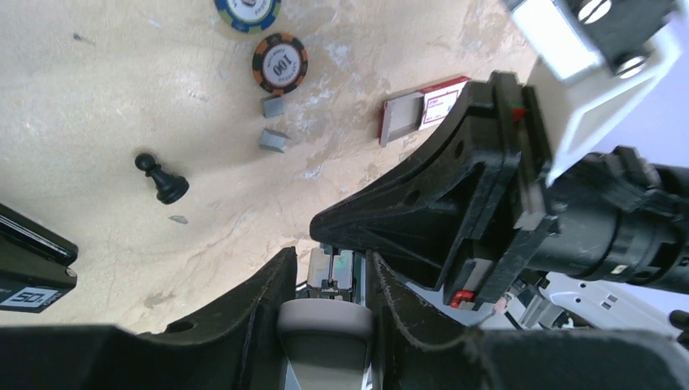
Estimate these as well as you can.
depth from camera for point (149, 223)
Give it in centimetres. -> Close to 23.8cm.
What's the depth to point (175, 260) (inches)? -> The depth is 10.5in.
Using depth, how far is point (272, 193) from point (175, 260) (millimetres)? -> approx 90mm
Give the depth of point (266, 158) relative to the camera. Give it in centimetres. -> Depth: 26.8cm.
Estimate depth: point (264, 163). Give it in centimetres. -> The camera is 26.9cm from point (264, 163).
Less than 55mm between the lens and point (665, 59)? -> No.
